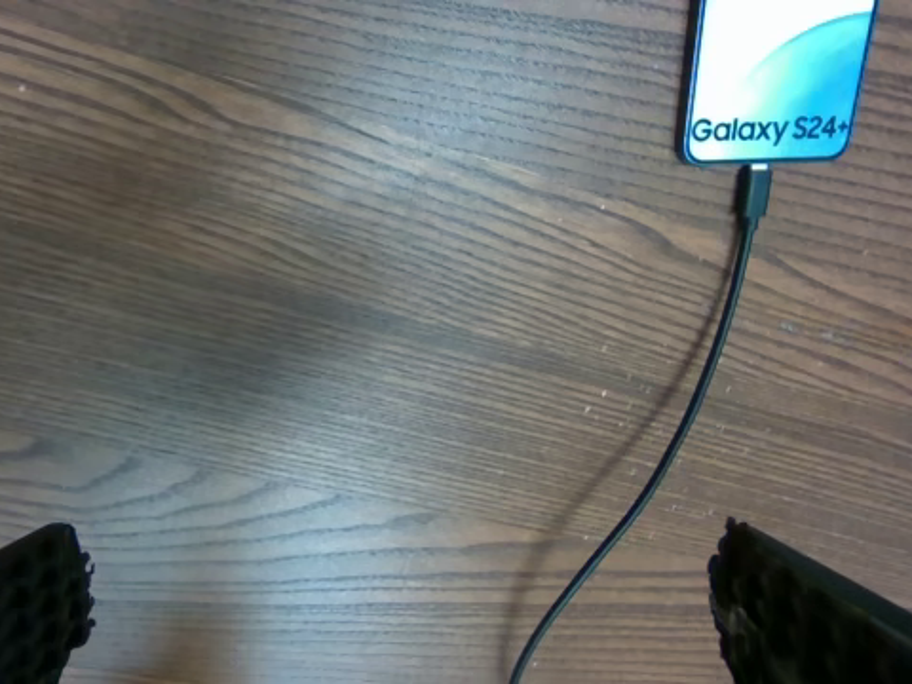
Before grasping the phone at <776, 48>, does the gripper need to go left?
no

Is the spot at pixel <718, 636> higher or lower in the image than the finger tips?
lower

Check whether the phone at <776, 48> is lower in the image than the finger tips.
no

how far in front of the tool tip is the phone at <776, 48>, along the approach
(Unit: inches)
7.9

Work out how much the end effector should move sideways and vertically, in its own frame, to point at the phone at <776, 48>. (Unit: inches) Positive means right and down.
(6.2, -2.8)

